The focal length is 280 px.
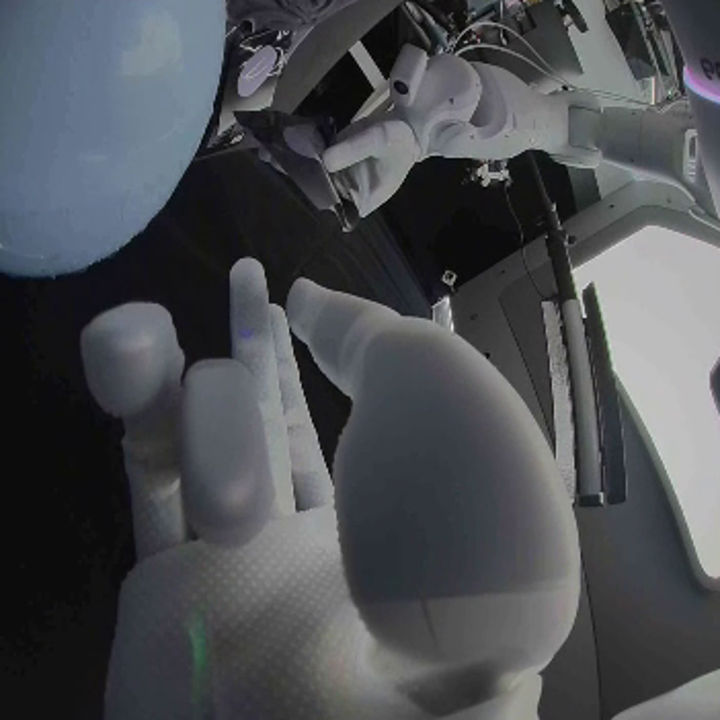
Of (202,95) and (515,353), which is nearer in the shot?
(202,95)

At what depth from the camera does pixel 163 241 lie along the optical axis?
0.665 meters

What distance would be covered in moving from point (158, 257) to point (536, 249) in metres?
3.116

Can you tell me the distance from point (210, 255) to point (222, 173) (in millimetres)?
414

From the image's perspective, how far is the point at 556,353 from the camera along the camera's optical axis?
50.1 cm

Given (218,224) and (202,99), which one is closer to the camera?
(202,99)

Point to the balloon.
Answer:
(66,74)

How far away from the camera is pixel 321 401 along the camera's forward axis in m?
1.029

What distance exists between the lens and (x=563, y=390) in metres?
0.468

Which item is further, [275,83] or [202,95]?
[275,83]

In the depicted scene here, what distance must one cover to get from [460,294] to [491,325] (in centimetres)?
76.4

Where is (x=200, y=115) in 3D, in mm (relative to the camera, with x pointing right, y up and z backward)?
(-77, 98, -103)

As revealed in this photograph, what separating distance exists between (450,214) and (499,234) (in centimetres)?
56.2

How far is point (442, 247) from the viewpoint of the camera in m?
2.988

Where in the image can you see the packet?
(316, 177)

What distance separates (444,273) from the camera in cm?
313.3

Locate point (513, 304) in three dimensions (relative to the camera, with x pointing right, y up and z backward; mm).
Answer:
(1401, 414, -2285)

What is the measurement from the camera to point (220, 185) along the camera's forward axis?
0.953 metres

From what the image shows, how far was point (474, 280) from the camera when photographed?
2988 mm
